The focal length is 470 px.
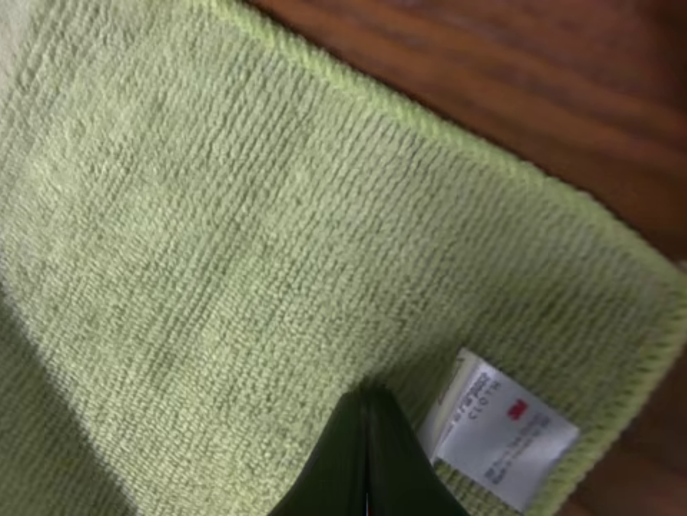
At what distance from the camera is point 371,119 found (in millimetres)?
93

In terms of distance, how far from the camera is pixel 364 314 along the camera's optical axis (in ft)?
0.313

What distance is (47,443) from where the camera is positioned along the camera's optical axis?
11.2cm

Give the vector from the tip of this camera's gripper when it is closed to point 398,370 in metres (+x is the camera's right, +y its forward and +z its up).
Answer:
(0.008, 0.000, 0.011)

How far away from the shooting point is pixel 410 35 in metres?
0.091

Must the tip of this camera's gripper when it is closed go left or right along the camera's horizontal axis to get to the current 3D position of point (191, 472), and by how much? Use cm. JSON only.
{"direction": "left", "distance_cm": 3.8}

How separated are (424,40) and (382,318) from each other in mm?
56

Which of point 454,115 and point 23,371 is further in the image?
point 23,371

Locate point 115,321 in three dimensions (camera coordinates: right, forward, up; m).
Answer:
(-0.051, 0.107, -0.014)

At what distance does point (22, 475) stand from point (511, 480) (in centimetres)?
11.1

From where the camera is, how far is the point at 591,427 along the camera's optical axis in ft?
0.291

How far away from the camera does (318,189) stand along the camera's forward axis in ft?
0.315

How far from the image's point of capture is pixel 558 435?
0.295ft

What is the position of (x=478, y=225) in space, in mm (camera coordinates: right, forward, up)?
(27, 91, 6)

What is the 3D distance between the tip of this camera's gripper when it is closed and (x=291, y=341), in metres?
0.022

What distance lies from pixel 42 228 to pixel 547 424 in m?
0.118

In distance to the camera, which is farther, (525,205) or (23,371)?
(23,371)

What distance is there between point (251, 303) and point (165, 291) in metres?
0.020

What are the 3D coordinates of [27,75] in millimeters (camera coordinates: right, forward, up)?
(-70, 105, 41)

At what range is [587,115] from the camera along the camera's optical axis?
0.285ft

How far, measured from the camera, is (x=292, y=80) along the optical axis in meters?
0.095

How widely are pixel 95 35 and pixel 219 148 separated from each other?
0.038m

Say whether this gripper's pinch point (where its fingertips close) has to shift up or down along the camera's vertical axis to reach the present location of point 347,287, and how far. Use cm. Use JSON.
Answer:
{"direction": "up", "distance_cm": 2.8}

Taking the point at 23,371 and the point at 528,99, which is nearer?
the point at 528,99

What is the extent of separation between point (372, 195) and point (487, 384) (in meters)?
0.044
